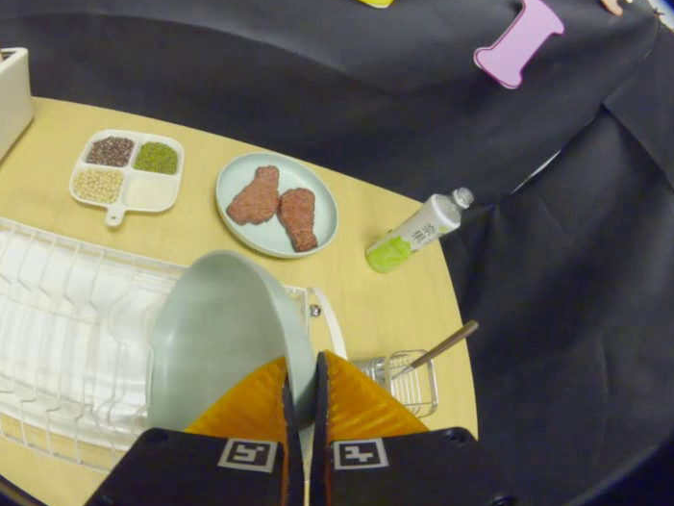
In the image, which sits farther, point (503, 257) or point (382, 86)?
point (503, 257)

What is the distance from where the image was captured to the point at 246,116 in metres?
0.548

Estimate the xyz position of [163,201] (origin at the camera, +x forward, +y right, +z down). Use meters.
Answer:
(0.368, -0.234, -0.078)

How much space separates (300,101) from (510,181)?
0.674 m

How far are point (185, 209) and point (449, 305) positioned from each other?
0.523 metres

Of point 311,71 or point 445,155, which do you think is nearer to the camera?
point 311,71

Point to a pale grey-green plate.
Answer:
(219,333)

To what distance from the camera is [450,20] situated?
0.384 metres

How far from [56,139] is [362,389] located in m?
0.569

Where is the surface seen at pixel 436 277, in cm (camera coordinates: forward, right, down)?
(62.3, 20.7, 6.0)

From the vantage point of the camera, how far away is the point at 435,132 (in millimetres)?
646

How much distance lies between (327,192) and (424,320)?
314 millimetres

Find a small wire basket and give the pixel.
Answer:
[410,376]

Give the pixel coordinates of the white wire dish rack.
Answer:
(22,333)

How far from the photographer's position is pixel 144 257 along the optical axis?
1.027 feet

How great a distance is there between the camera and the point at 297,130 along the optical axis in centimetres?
60.3

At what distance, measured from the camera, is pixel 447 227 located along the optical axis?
1.353 ft

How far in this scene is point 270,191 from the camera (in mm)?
468

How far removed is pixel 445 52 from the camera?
45.5 centimetres
